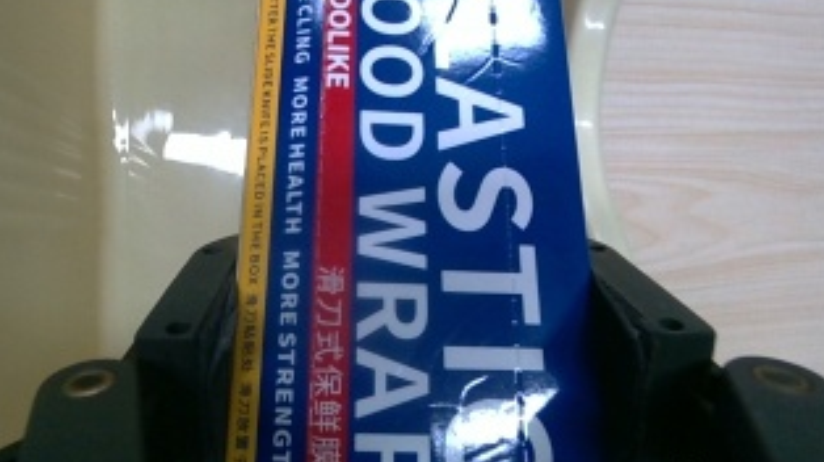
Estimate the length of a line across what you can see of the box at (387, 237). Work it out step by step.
True span ≈ 5.4 cm
Edges: (242, 237), (583, 237)
Apparent span = 583 - 242 = 341 px
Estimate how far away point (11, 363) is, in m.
0.171
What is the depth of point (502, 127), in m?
0.094
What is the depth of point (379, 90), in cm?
9.5
